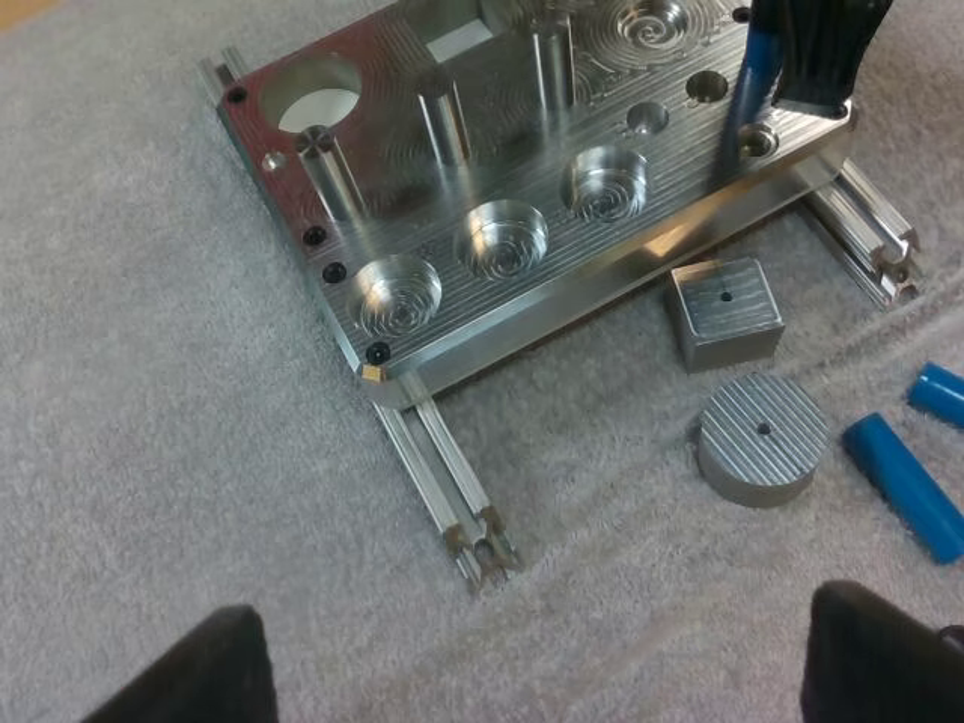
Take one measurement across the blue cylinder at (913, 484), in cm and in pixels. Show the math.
Physical size: about 1.8 cm
Opposite edges: (891, 504), (927, 474)
Size in pixels = sqrt((927 - 891)^2 + (504 - 474)^2) = 47 px
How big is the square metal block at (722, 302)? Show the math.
Physical size: about 4.6 cm
Opposite edges: (712, 261), (737, 362)
Size in pixels = sqrt((737 - 712)^2 + (362 - 261)^2) = 104 px
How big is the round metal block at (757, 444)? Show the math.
Physical size: about 5.5 cm
Opposite edges: (733, 500), (787, 379)
Size in pixels = sqrt((787 - 733)^2 + (500 - 379)^2) = 133 px
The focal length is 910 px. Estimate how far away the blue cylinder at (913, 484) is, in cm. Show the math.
Depth = focal length * physical size / size in pixels = 910 * 1.8 / 47 = 34.9 cm
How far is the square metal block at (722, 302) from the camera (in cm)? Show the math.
Depth = focal length * physical size / size in pixels = 910 * 4.6 / 104 = 40.2 cm
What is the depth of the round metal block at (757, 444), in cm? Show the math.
Depth = focal length * physical size / size in pixels = 910 * 5.5 / 133 = 37.6 cm
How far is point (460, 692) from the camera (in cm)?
36.9
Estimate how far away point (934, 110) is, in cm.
46.2
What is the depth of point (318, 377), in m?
0.44
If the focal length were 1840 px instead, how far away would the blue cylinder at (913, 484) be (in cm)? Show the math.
Depth = focal length * physical size / size in pixels = 1840 * 1.8 / 47 = 70.5 cm
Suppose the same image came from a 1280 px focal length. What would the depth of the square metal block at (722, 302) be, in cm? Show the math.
Depth = focal length * physical size / size in pixels = 1280 * 4.6 / 104 = 56.6 cm
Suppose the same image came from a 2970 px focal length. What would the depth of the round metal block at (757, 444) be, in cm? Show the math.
Depth = focal length * physical size / size in pixels = 2970 * 5.5 / 133 = 122.8 cm
